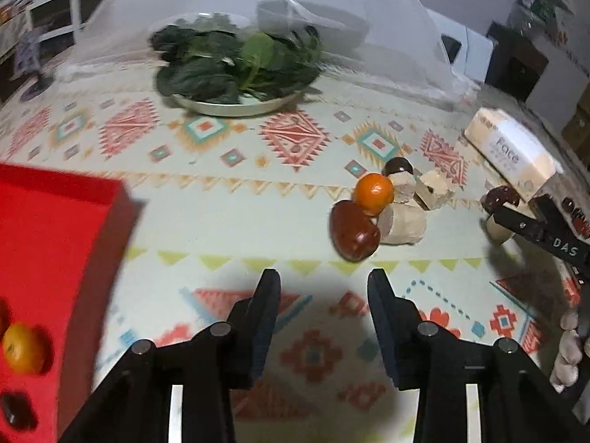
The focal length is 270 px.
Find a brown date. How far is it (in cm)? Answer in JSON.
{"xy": [355, 236], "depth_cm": 17.6}
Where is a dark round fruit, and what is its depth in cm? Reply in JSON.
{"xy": [397, 165], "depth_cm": 24.1}
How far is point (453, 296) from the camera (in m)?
0.191
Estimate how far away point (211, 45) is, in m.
0.230
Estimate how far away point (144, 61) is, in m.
0.312
